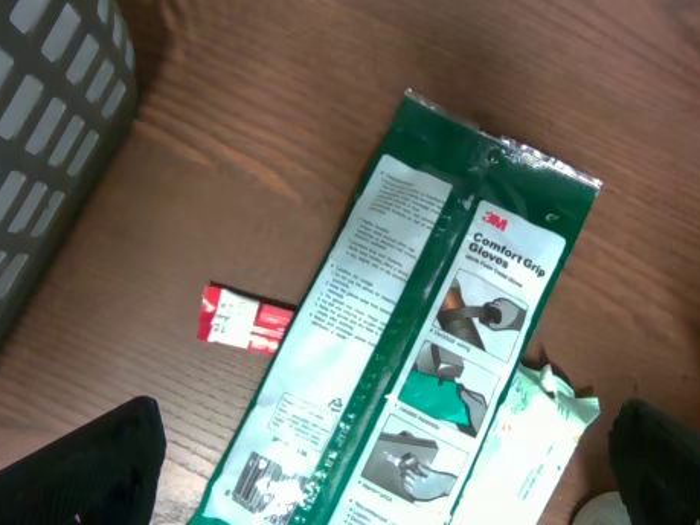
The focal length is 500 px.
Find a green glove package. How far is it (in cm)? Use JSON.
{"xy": [354, 449], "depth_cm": 28.4}
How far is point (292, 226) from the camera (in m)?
0.319
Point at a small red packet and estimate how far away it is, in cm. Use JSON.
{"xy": [246, 321], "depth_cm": 30.4}
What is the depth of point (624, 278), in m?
0.343
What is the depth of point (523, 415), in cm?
29.4
